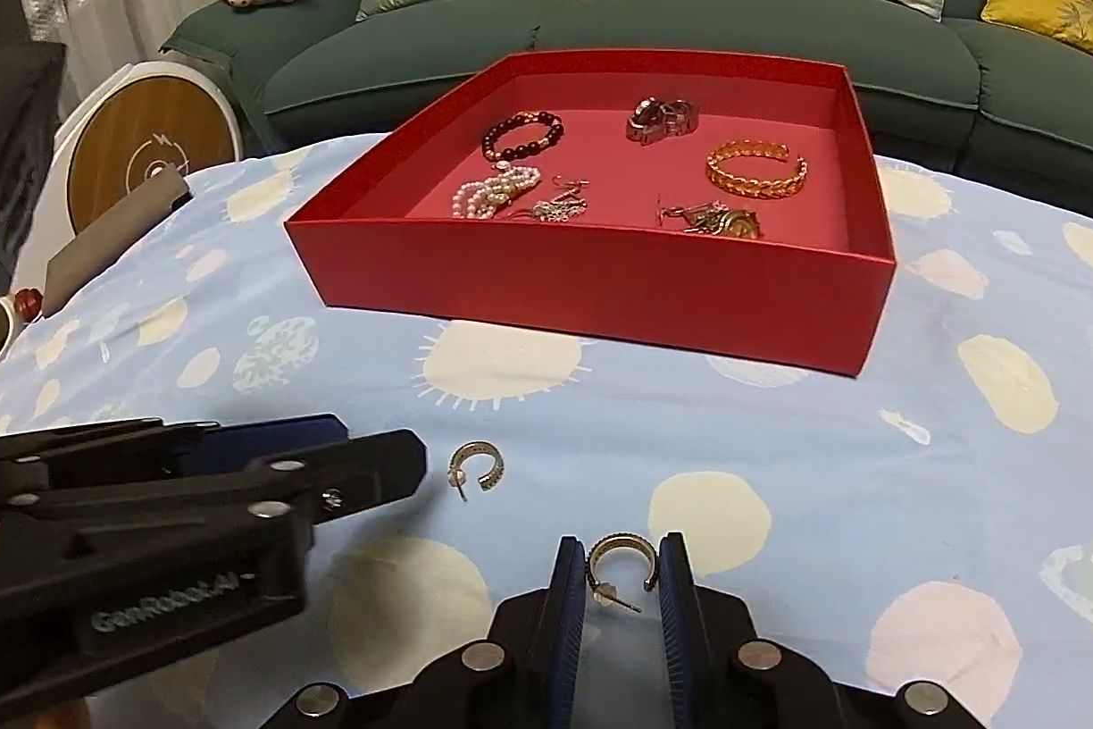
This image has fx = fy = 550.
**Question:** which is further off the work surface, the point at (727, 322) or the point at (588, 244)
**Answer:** point at (588, 244)

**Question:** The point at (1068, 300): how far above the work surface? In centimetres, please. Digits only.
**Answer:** 0.0

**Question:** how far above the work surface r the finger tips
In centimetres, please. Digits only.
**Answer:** 1.8

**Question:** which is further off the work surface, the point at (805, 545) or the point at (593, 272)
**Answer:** point at (593, 272)

